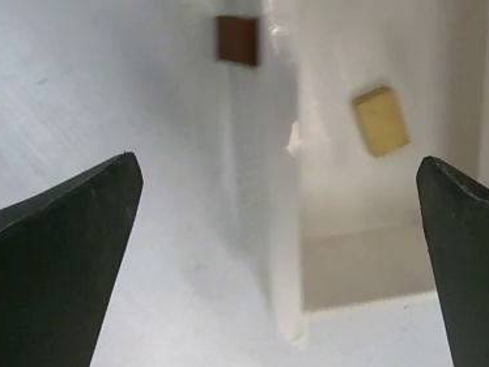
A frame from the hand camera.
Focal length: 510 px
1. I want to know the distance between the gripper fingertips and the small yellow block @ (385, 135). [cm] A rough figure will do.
Around 15 centimeters.
